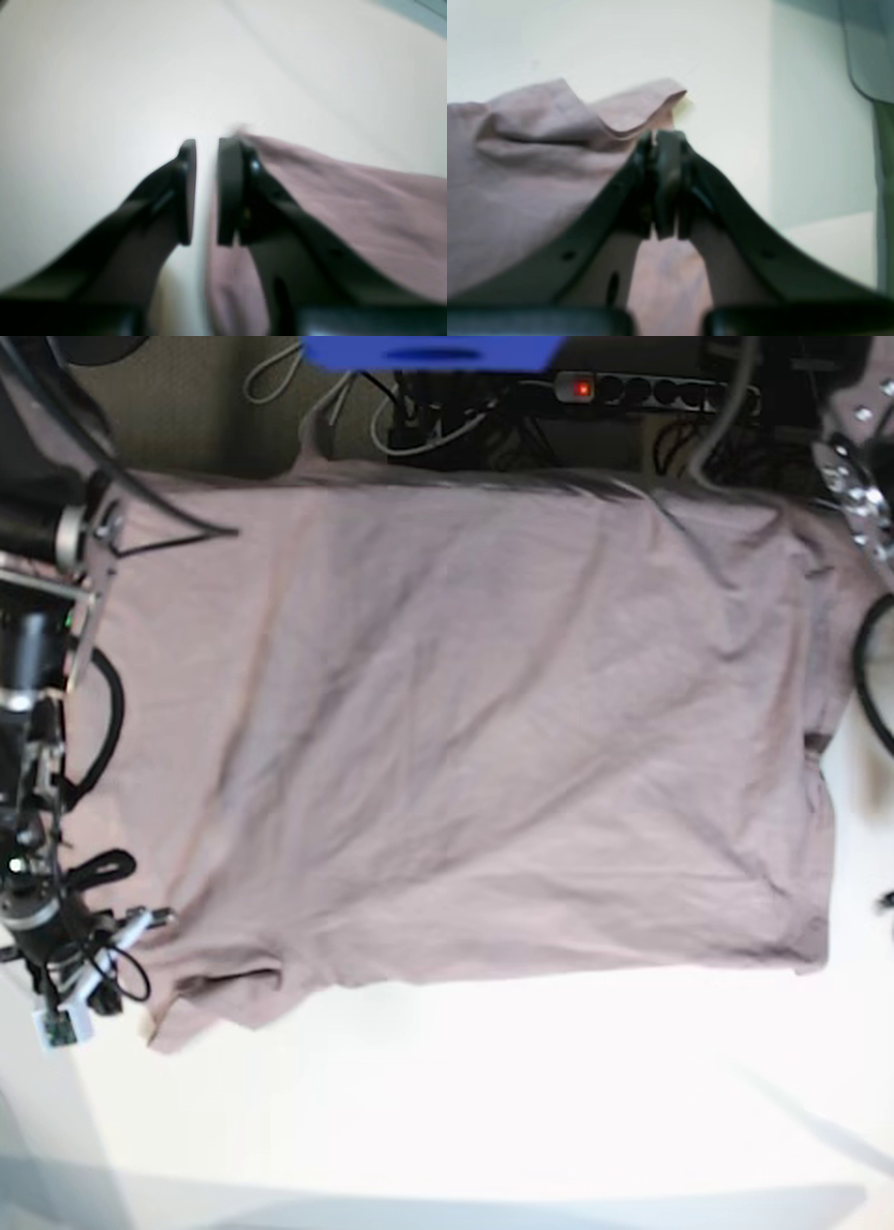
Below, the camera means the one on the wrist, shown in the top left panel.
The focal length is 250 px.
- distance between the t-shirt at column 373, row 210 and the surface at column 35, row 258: 314 millimetres
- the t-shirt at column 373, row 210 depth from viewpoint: 275 millimetres
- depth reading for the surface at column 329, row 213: 261 millimetres
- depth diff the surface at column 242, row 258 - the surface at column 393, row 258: -47 millimetres
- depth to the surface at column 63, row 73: 241 millimetres
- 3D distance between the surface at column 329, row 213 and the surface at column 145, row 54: 256 millimetres
